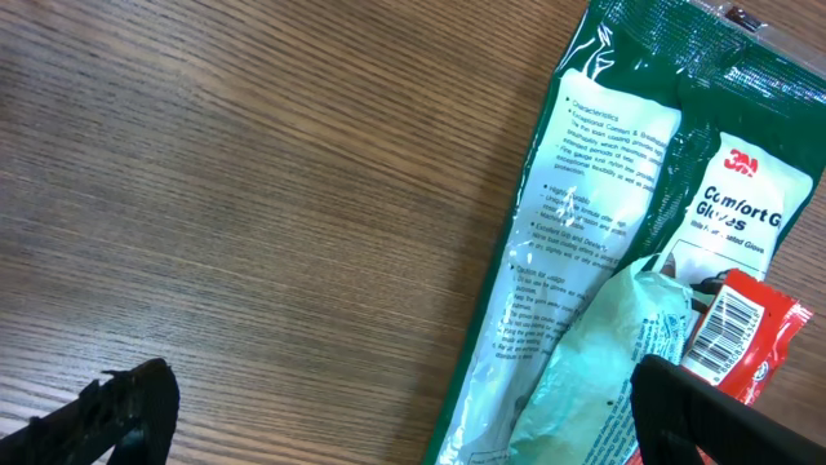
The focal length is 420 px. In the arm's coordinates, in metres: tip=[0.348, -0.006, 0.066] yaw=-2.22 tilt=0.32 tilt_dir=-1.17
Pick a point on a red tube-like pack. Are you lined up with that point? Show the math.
Red tube-like pack: pixel (750, 324)
Where the gripper would land: (380, 281)
Offset right in the picture: about 0.125 m
Offset up in the picture: about -0.006 m
Picture right, in the arm's axes = (cos(yaw), sin(yaw)) = (cos(-2.22), sin(-2.22)) = (-0.605, -0.797)
Picture up, in the arm's axes = (-sin(yaw), cos(yaw)) = (0.797, -0.605)
Move = offset right * picture right + offset up * picture up = 0.125 * (-0.605, -0.797) + (-0.006) * (0.797, -0.605) = (-0.080, -0.096) m
Target = tip + move = (0.348, -0.006) + (-0.080, -0.096) = (0.268, -0.102) m
Distance to move = sqrt((-0.080)^2 + (-0.096)^2) = 0.125 m
Lined up (within 0.02 m)? 0.125 >= 0.02, so no
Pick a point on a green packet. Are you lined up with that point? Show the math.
Green packet: pixel (673, 169)
Where the gripper would land: (380, 281)
Offset right in the picture: about 0.117 m
Offset up in the picture: about 0.046 m
Picture right, in the arm's axes = (cos(yaw), sin(yaw)) = (cos(-2.22), sin(-2.22)) = (-0.605, -0.797)
Picture up, in the arm's axes = (-sin(yaw), cos(yaw)) = (0.797, -0.605)
Move = offset right * picture right + offset up * picture up = 0.117 * (-0.605, -0.797) + 0.046 * (0.797, -0.605) = (-0.034, -0.121) m
Target = tip + move = (0.348, -0.006) + (-0.034, -0.121) = (0.314, -0.127) m
Distance to move = sqrt((-0.034)^2 + (-0.121)^2) = 0.126 m
Lined up (within 0.02 m)? 0.126 >= 0.02, so no
